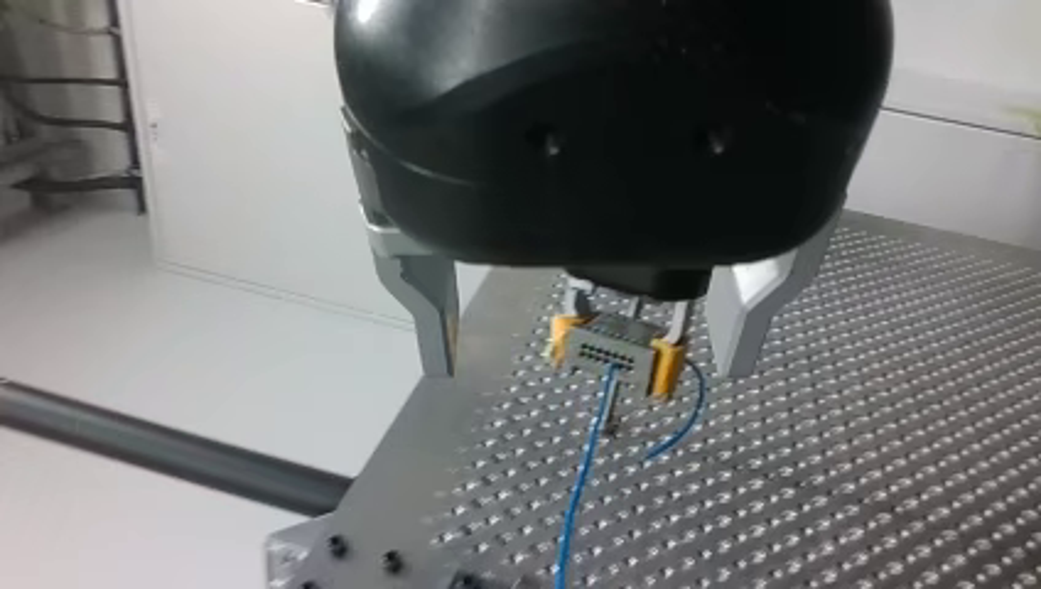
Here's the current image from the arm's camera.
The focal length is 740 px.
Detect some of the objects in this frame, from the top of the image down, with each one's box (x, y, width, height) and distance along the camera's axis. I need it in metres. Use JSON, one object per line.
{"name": "white cabinet", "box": [123, 0, 285, 321], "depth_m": 1.652}
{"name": "black metal pipe", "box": [106, 0, 41, 214], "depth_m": 1.790}
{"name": "white cabinet", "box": [847, 0, 194, 248], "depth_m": 1.241}
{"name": "black metal pipe", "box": [12, 174, 130, 20], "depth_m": 1.915}
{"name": "black metal pipe", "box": [0, 380, 351, 138], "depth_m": 0.469}

